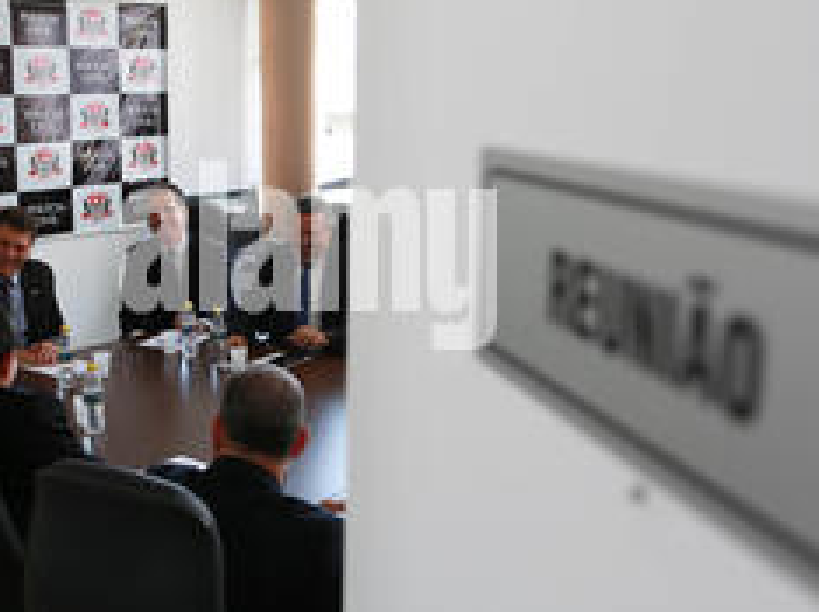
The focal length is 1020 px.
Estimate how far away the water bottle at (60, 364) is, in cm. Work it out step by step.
Endpoints: (59, 323), (64, 399)
Real span ≈ 23.9 cm
Span in the image = √((64 − 59)² + (399 − 323)²) = 76 px
Depth = focal length × real span / span in the image = 1020 × 23.9 / 76 = 320.8 cm
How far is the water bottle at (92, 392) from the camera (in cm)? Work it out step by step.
Endpoints: (95, 357), (92, 436)
Real span ≈ 22.7 cm
Span in the image = √((95 − 92)² + (436 − 357)²) = 79 px
Depth = focal length × real span / span in the image = 1020 × 22.7 / 79 = 293.1 cm
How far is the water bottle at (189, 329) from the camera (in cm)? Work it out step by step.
Endpoints: (188, 300), (191, 359)
Real span ≈ 22.2 cm
Span in the image = √((191 − 188)² + (359 − 300)²) = 59 px
Depth = focal length × real span / span in the image = 1020 × 22.2 / 59 = 383.8 cm
